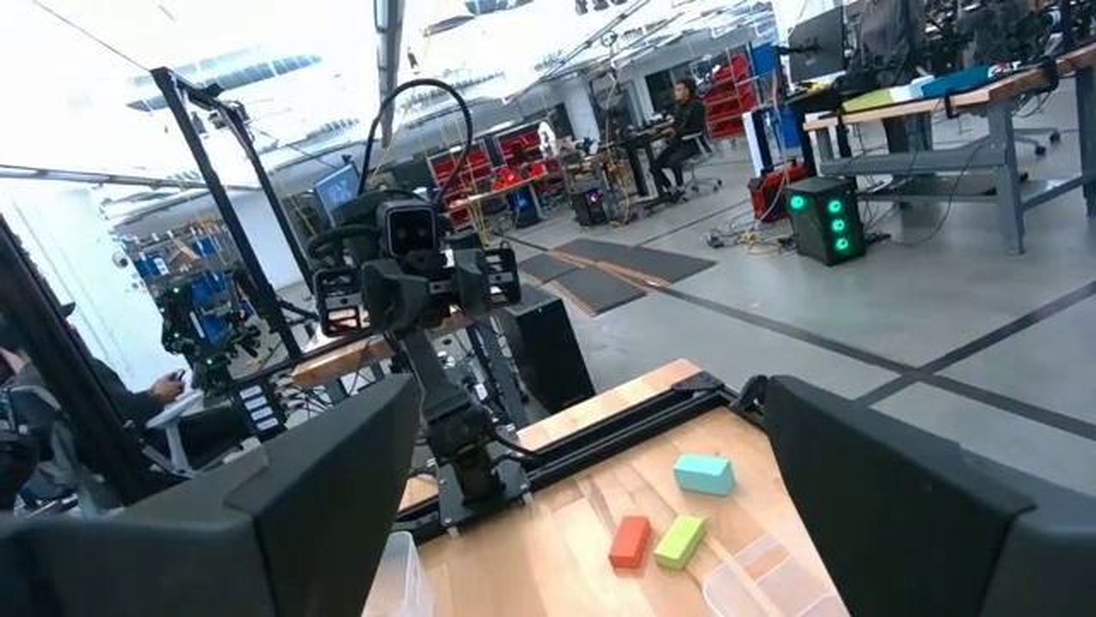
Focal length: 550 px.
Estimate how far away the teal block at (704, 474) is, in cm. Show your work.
True span ≈ 6.7 cm
Endpoints: (674, 471), (734, 477)
Span in pixels = √((734 - 674)² + (477 - 471)²) = 60 px
Distance = focal length × true span / span in pixels = 550 × 6.7 / 60 = 61.4 cm
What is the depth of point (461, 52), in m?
5.213
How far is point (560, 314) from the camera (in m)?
2.662
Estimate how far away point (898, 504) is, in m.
0.071
